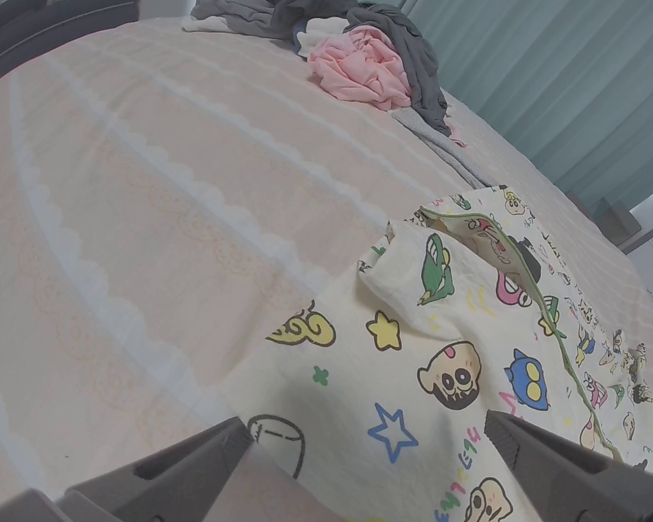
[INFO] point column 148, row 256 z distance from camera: 10.8 centimetres
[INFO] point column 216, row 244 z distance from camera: 12.3 centimetres
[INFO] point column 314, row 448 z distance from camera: 7.7 centimetres
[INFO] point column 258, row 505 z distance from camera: 5.9 centimetres
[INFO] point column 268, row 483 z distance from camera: 6.5 centimetres
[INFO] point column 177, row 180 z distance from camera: 14.0 centimetres
